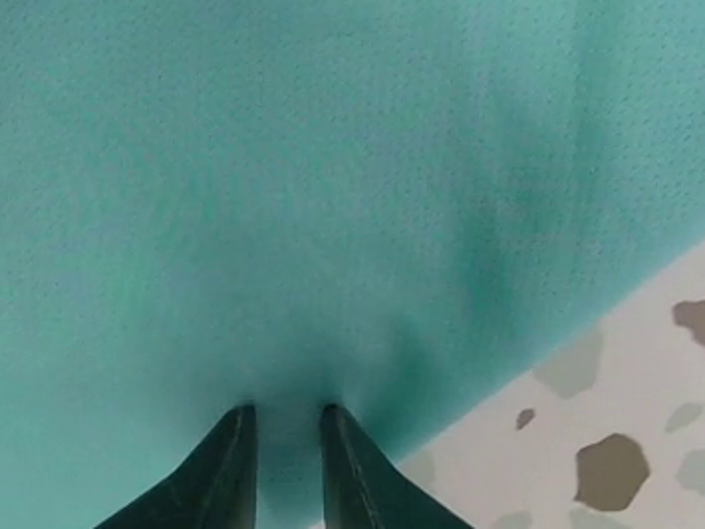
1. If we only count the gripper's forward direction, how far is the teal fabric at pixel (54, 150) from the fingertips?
Approx. 0.017 metres.
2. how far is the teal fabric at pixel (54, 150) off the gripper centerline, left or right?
Left by 0.036 metres.
